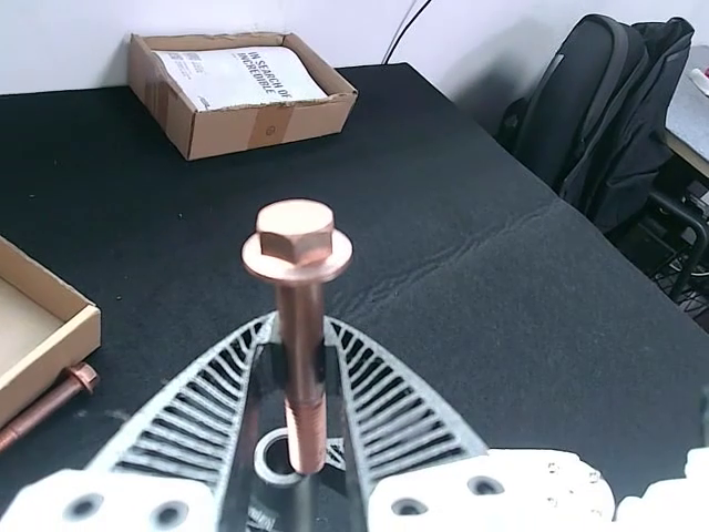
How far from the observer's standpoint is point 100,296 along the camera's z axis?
0.315 metres

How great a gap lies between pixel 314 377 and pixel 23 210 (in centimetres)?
29.9

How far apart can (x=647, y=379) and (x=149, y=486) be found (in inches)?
20.17

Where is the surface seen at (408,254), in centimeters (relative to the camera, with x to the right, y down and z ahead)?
(6.0, -0.3, 46.3)

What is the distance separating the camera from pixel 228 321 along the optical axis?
341 mm

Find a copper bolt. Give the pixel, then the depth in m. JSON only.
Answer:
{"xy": [296, 239], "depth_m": 0.103}

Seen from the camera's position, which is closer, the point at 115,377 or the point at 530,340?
the point at 115,377

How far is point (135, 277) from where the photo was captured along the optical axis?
33.4 centimetres

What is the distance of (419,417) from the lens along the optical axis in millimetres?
93

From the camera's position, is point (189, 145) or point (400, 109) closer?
point (189, 145)

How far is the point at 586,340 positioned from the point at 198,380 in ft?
1.500

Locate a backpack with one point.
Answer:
(604, 100)

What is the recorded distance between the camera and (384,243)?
0.461m

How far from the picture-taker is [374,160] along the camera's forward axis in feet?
1.806

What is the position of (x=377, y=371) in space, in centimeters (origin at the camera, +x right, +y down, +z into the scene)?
(0.7, 2.4, 10.6)

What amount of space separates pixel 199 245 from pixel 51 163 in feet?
0.407

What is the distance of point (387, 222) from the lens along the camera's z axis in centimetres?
48.5

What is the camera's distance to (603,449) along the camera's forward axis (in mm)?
395

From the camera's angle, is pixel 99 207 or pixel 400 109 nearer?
pixel 99 207
